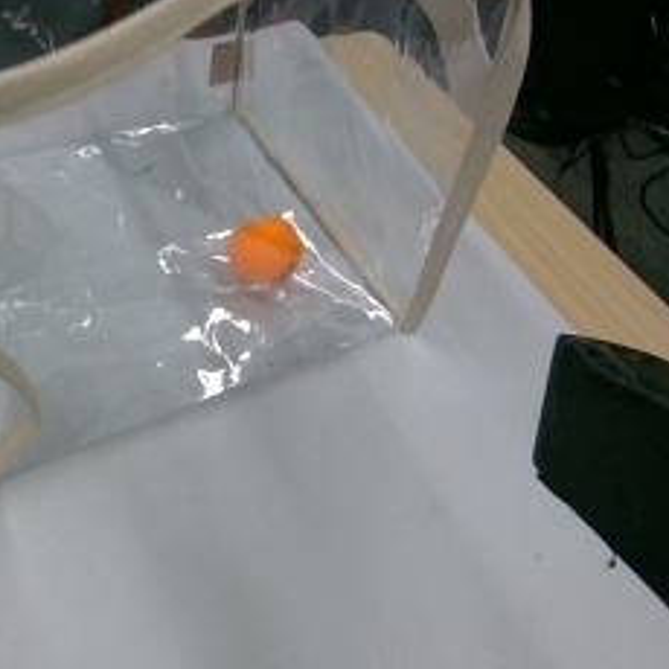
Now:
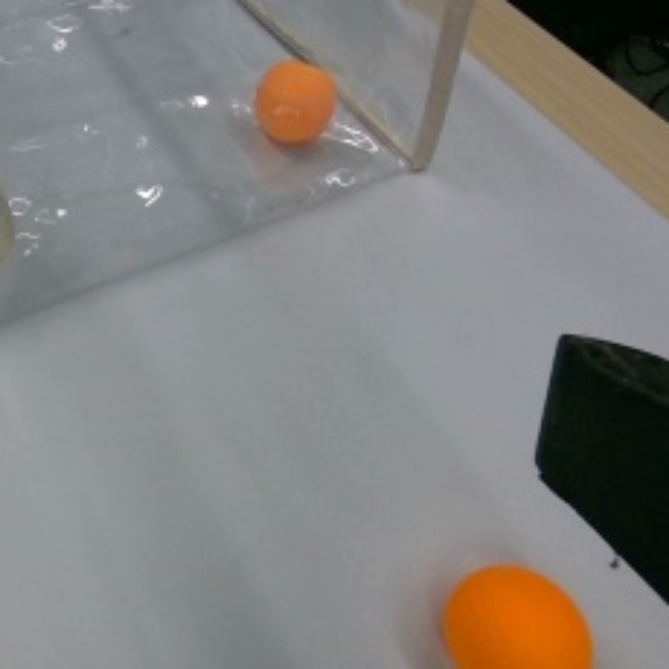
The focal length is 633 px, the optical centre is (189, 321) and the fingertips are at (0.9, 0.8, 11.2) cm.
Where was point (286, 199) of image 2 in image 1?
[285, 355]
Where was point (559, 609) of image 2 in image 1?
out of view
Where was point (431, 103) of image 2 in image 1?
[430, 265]
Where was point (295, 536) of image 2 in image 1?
out of view
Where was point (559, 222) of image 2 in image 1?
[536, 392]
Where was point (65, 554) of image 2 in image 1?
out of view
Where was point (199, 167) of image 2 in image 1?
[206, 317]
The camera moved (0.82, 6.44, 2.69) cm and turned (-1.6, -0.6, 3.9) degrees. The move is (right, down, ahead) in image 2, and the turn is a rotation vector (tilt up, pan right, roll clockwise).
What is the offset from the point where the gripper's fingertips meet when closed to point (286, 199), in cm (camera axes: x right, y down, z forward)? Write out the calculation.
Match in image 1: (285, 355)
Lens distortion: small
Without the rotation = (285, 355) rotated by (1.6, 0.6, -3.9) degrees = (293, 331)
Disparity in y = 331 - 199 = 132 px
Pixels from centre = 331 - 321 = 10 px
Depth = (focal length · move down - pixels from centre · move ahead) / disparity = (633 · 6.44 - 10 · 2.69) / 132 = (4076.52 - 26.9) / 132 = 4049.62 / 132 = 30.7 cm
Right of the camera = (x - centre x) · depth / focal length = (286 - 189) · 30.7 / 633 = 4.7 cm
Down from the camera = (y - centre y) · depth / focal length = (199 - 321) · 30.7 / 633 = -5.9 cm
From the fingertips = (right, down, depth) - fingertips = (4.7, -5.9, 30.7) - (0.9, 0.8, 11.2) = (3.8, -6.7, 19.5) cm
Between the fingers? no
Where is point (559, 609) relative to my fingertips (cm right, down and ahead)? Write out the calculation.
Match in image 1: out of view, so can't triangulate
Depth ≈ 17.8 cm
Right of the camera = (x - centre x) · depth / focal length = (559 - 189) · 17.8 / 633 = 10.4 cm
Down from the camera = (y - centre y) · depth / focal length = (609 - 321) · 17.8 / 633 = 8.1 cm
From the fingertips = (right, down, depth) - fingertips = (10.4, 8.1, 17.8) - (0.9, 0.8, 11.2) = (9.5, 7.3, 6.6) cm
Between the fingers? no
